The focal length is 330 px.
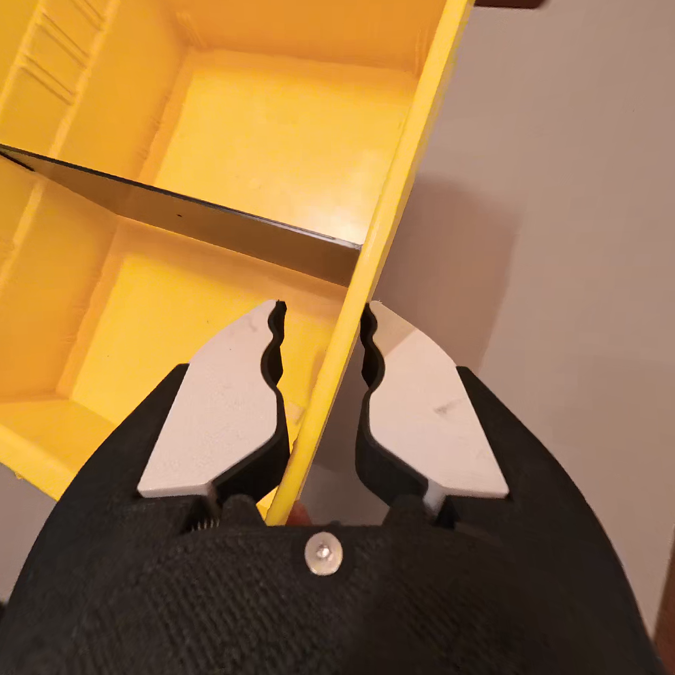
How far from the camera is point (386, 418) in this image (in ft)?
0.257

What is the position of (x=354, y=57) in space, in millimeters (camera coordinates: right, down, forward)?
(10, -162, 184)

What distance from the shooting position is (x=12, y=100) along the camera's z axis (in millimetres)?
147

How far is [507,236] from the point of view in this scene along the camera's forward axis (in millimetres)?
237

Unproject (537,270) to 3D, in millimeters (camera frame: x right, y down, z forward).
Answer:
(138, -47, 232)

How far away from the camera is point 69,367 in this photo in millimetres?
209

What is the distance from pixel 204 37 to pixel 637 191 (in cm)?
30.6

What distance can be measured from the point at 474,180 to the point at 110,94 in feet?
0.807

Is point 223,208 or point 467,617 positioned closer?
point 467,617

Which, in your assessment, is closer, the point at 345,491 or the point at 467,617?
the point at 467,617

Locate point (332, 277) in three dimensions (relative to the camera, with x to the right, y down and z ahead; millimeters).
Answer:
(-3, -31, 169)

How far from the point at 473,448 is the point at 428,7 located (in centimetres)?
19.4

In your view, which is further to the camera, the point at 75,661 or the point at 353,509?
the point at 353,509

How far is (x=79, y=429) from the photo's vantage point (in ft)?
0.597

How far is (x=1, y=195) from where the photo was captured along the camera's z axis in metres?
0.156

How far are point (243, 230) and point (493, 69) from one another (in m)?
0.256

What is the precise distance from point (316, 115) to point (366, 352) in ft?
0.530

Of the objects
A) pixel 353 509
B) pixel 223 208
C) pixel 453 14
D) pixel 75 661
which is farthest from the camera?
pixel 353 509

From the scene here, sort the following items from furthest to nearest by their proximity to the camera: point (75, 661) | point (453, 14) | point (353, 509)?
1. point (353, 509)
2. point (453, 14)
3. point (75, 661)

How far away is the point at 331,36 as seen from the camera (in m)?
0.177

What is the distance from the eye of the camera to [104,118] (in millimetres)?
182

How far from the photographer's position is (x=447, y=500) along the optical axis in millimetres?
64

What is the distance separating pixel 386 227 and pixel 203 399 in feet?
0.222
